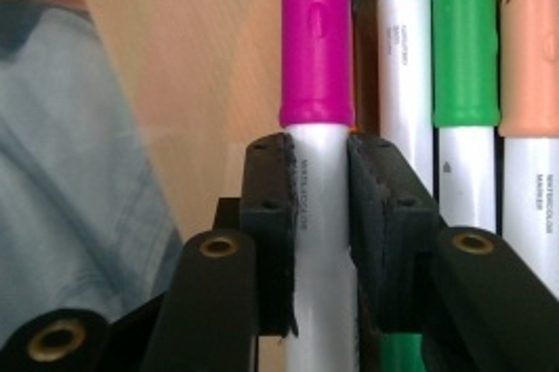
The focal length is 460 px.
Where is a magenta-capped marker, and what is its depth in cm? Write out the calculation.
Pixel: (318, 99)
Edges: (282, 26), (349, 26)
Size in the image = 349 - 282 = 67 px
Physical size: about 1.5 cm
Depth = focal length * physical size / size in the image = 460 * 1.5 / 67 = 10.3 cm
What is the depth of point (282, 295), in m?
0.076
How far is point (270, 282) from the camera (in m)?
0.075
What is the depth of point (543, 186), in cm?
11.7
